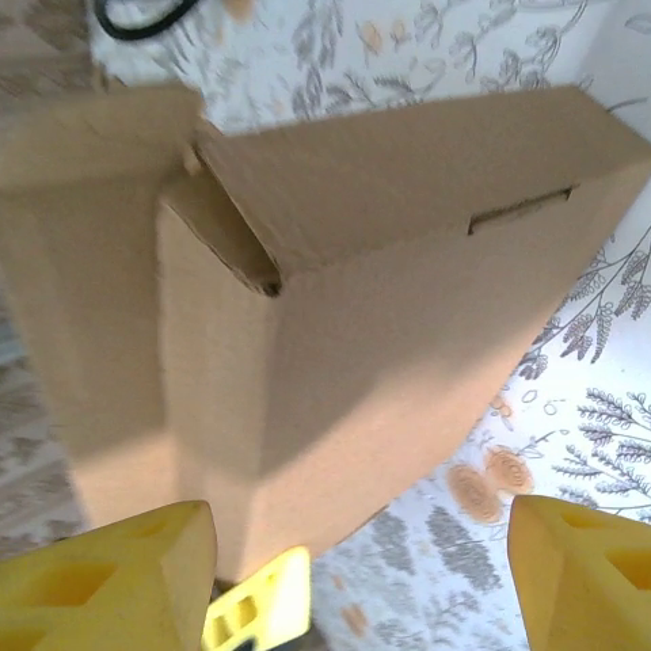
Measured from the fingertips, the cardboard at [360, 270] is 48 mm away.
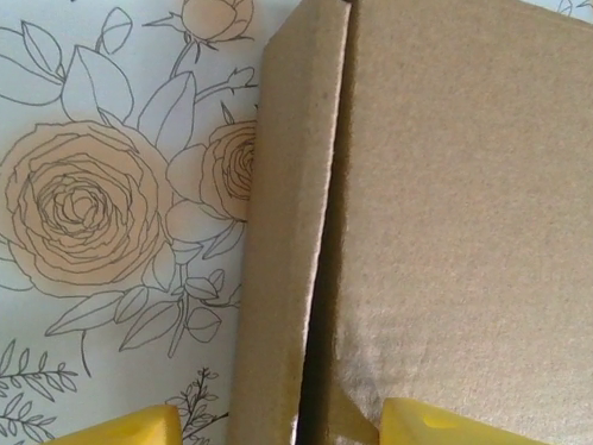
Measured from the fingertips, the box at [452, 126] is 73 mm away.
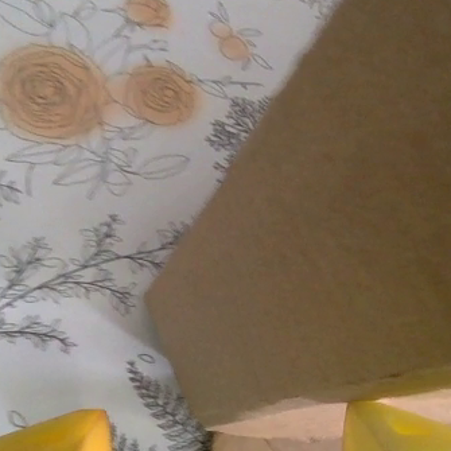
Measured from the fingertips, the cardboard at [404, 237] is 50 mm away.
